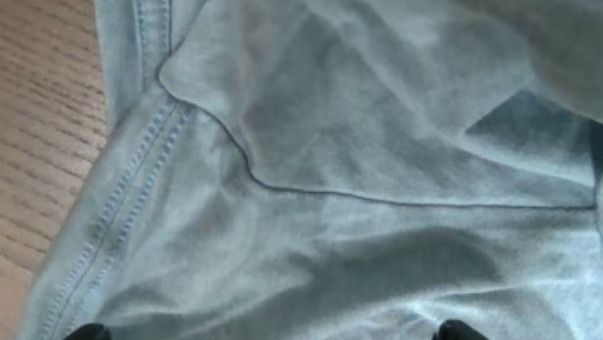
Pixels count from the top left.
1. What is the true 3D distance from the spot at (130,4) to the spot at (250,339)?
11.3 centimeters
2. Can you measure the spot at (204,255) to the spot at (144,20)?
7.4 centimeters
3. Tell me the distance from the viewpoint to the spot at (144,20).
14.7 centimeters
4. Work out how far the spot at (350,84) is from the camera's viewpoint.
15.2 centimeters
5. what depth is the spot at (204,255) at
17.2 centimeters
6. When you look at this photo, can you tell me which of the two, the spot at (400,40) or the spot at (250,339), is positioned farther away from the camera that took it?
The spot at (250,339)
